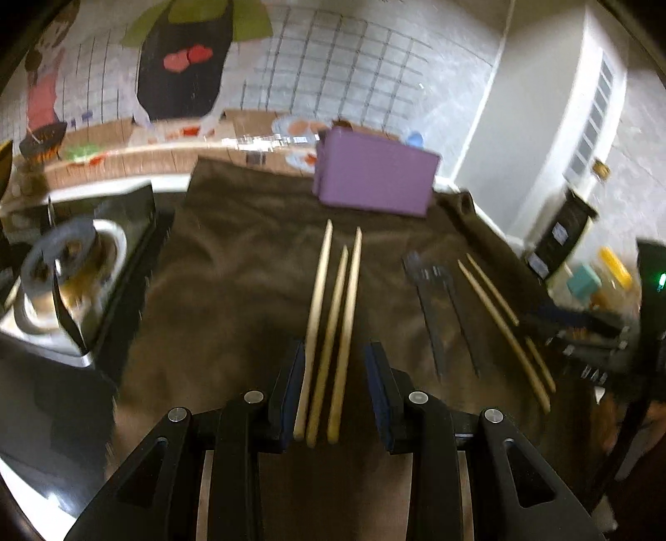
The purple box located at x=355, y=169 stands 4 inches high.
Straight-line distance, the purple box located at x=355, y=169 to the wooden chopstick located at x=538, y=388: 14 inches.
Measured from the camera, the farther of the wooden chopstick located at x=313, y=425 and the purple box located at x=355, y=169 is the purple box.
